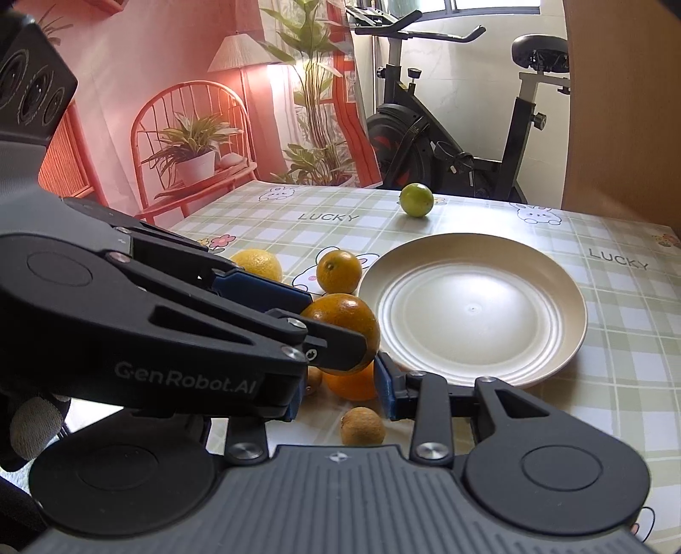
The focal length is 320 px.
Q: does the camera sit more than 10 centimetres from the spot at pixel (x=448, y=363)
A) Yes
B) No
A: A) Yes
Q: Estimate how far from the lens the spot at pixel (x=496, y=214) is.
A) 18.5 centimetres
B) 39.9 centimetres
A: B) 39.9 centimetres
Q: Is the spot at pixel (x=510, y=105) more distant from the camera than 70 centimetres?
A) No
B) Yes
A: B) Yes
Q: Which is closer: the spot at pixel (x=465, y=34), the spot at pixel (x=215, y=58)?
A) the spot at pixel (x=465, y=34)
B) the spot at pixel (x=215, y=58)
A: B) the spot at pixel (x=215, y=58)
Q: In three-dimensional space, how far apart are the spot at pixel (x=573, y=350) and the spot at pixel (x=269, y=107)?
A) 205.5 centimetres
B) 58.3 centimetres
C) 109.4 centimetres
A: C) 109.4 centimetres
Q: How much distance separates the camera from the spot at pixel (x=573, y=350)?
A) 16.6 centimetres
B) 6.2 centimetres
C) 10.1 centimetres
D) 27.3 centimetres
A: A) 16.6 centimetres
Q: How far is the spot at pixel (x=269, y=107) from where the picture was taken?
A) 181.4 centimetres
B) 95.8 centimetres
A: B) 95.8 centimetres
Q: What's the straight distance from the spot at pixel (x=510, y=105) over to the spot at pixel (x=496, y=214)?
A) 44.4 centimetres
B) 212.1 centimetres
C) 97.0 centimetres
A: C) 97.0 centimetres
